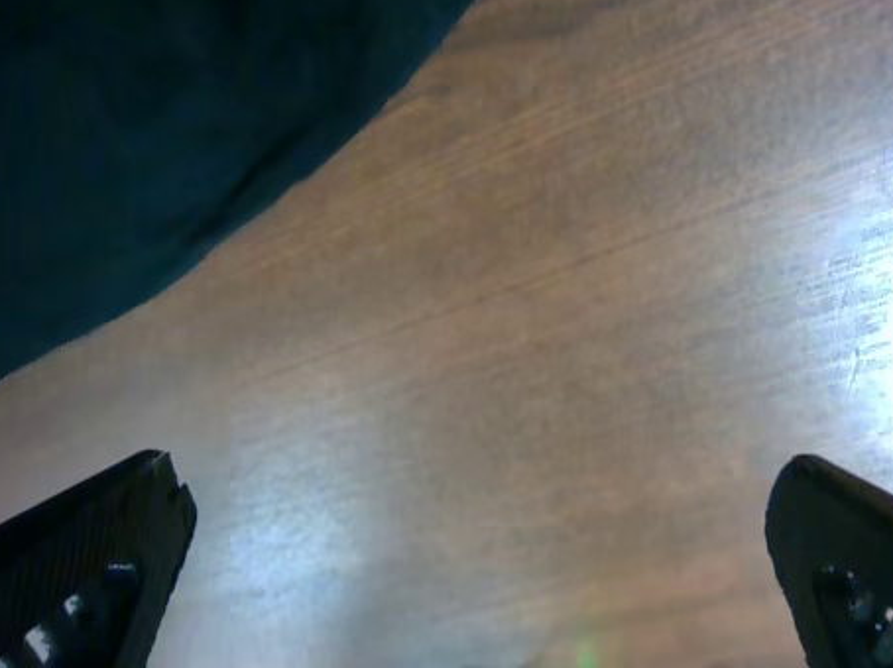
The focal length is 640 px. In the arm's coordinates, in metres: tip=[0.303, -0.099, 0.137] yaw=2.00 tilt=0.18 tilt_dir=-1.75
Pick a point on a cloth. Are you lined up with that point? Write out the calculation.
Cloth: at (103, 99)
Where the gripper would land: (539, 277)
Gap right in the image ~ -0.160 m
Gap up in the image ~ 0.063 m
Image right, in the arm's axes = (cos(yaw), sin(yaw)) = (cos(2.00), sin(2.00)) = (-0.416, 0.909)
Image up, in the arm's axes = (-sin(yaw), cos(yaw)) = (-0.909, -0.416)
Move = gap right * image right + gap up * image up = -0.160 * (-0.416, 0.909) + 0.063 * (-0.909, -0.416) = (0.009, -0.172) m
Target = tip + move = (0.303, -0.099) + (0.009, -0.172) = (0.312, -0.271) m
Distance to move = sqrt(0.009**2 + (-0.172)**2) = 0.172 m
Lined up (within 0.02 m)? 0.172 >= 0.02, so no
